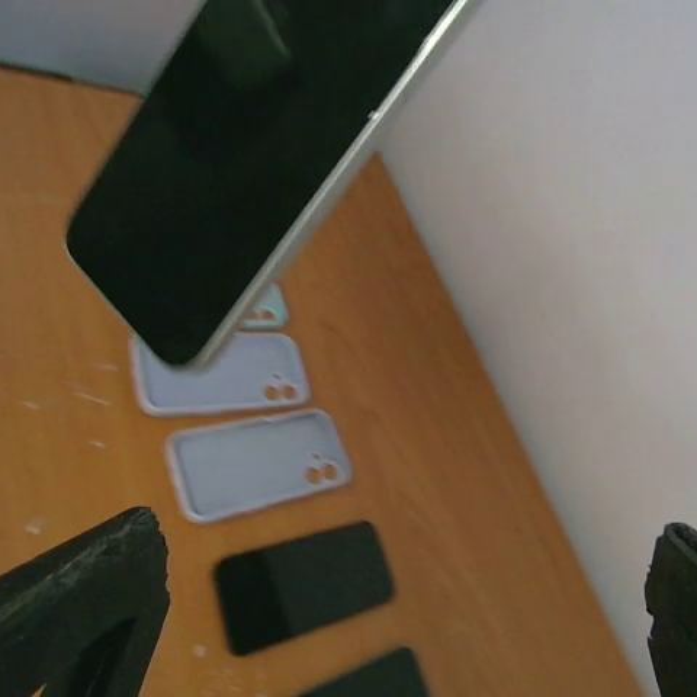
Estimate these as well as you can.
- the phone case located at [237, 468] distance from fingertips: 408 millimetres.
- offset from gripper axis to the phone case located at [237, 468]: Left by 146 millimetres, down by 236 millimetres.
